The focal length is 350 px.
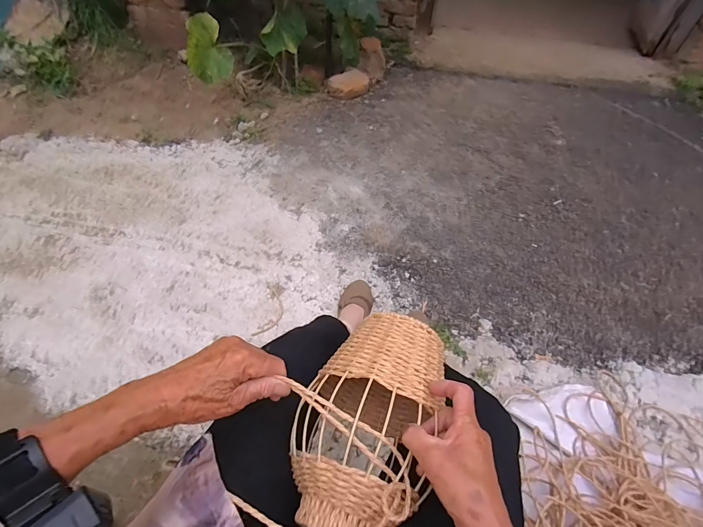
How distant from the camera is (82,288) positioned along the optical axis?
3.229 ft

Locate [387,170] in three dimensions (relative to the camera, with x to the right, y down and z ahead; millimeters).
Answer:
(145, -369, 1401)

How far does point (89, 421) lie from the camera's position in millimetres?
270

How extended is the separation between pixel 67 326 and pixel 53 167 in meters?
0.733

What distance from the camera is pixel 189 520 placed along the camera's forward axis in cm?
33.6

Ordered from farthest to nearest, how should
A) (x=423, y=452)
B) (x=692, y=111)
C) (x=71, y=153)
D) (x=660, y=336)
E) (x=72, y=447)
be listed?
1. (x=692, y=111)
2. (x=71, y=153)
3. (x=660, y=336)
4. (x=423, y=452)
5. (x=72, y=447)

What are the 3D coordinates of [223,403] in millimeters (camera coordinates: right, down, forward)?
(-114, 126, 316)

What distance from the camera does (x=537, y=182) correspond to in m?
1.394

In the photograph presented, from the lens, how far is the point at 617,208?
51.60 inches

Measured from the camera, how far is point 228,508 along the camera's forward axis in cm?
33.1

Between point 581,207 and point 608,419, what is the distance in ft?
2.580

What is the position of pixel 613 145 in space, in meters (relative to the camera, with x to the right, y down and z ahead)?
(1.151, -0.518, 1.547)

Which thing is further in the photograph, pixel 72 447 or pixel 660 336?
pixel 660 336

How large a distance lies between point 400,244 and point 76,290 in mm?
950

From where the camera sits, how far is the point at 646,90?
1869 mm

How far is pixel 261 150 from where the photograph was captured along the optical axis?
1422 mm

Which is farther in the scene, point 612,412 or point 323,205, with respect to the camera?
point 323,205

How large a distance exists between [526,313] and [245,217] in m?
0.935

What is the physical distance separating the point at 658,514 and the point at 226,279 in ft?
3.666

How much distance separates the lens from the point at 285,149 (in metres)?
1.431

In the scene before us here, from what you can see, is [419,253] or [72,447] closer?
[72,447]

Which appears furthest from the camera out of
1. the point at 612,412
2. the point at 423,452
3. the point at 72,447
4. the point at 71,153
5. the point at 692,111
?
the point at 692,111

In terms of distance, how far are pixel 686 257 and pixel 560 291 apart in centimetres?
53.4
